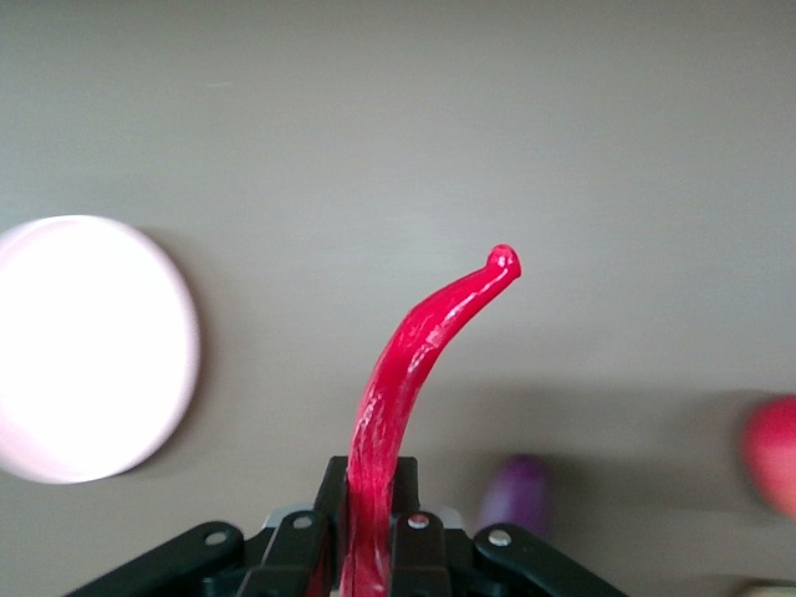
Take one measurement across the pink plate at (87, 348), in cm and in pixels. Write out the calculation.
True span ≈ 19.8 cm
Edge pixels: (100, 217), (100, 478)
Apparent span = 478 − 217 = 261 px
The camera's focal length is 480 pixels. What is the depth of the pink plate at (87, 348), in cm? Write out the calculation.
Distance from the camera = focal length × true span / apparent span = 480 × 19.8 / 261 = 36.4 cm
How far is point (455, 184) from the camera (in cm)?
33.4
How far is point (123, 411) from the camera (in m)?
0.360
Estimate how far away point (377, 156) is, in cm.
34.2
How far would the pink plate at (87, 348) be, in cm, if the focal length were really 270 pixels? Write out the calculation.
Distance from the camera = focal length × true span / apparent span = 270 × 19.8 / 261 = 20.5 cm
